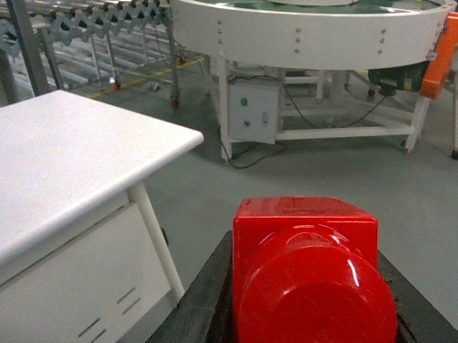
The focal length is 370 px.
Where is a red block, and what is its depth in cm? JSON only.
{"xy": [314, 309], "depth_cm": 6.1}
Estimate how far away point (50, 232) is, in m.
0.508
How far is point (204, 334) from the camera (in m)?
0.062
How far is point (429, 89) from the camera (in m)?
1.866
